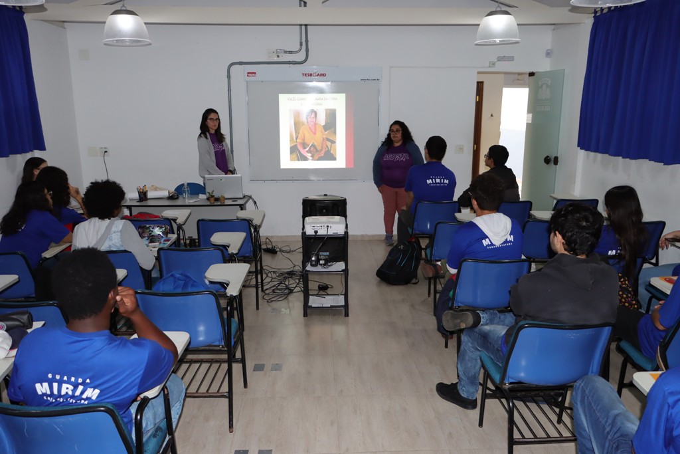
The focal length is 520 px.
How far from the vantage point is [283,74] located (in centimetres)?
658

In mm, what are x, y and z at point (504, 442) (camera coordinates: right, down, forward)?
(864, 1131, 2719)

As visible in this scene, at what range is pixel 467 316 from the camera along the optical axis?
2.76 m

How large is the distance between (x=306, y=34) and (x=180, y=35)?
157cm

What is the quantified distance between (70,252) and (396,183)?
200 inches

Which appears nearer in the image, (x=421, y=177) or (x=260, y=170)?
(x=421, y=177)

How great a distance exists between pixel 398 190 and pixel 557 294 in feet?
14.4

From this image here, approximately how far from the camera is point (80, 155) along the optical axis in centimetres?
675

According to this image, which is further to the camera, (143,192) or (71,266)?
(143,192)

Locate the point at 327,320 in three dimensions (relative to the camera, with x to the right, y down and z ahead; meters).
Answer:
(-0.10, 0.77, 4.27)

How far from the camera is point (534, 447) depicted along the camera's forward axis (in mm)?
2674

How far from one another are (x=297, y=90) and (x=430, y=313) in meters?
3.59

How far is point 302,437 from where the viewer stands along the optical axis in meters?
2.75

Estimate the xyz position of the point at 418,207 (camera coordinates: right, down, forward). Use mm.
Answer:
(735, -188, 4867)

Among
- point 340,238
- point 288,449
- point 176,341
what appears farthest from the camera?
point 340,238

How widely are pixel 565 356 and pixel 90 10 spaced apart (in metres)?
5.48

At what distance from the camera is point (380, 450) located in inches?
104

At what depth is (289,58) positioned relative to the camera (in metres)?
6.53

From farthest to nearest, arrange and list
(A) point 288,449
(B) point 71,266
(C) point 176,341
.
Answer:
(A) point 288,449 > (C) point 176,341 > (B) point 71,266

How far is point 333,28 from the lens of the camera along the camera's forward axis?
21.2 feet

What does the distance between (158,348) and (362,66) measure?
553cm

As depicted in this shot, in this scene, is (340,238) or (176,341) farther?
(340,238)

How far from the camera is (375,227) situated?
7047 millimetres
